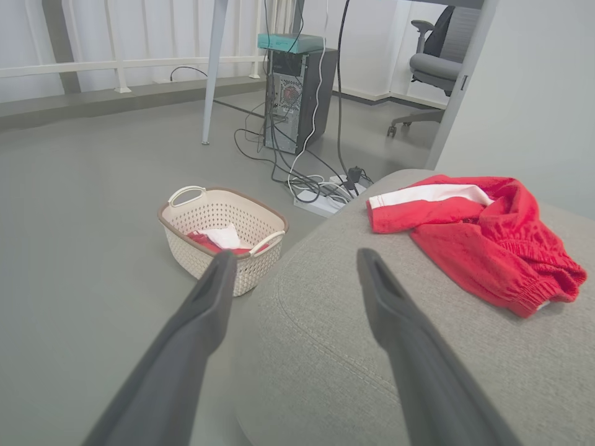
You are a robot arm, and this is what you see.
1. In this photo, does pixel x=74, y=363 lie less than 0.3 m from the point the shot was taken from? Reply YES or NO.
NO
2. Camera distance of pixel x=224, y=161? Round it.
about 1.42 m
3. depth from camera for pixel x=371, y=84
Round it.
about 2.85 m
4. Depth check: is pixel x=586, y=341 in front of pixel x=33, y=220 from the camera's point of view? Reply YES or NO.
YES
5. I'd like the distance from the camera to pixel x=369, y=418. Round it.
about 0.22 m
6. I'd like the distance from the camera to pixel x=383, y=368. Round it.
about 0.23 m
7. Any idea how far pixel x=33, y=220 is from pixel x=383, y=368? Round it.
about 1.10 m
